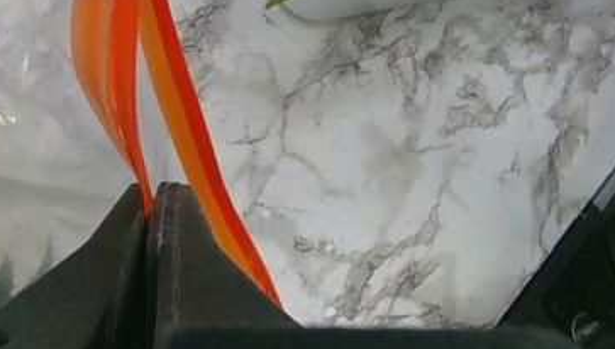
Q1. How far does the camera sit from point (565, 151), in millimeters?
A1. Approx. 600mm

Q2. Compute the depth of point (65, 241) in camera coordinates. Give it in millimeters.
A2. Approx. 365mm

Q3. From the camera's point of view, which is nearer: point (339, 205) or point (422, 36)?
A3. Point (339, 205)

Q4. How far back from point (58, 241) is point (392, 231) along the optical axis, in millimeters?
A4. Approx. 120mm

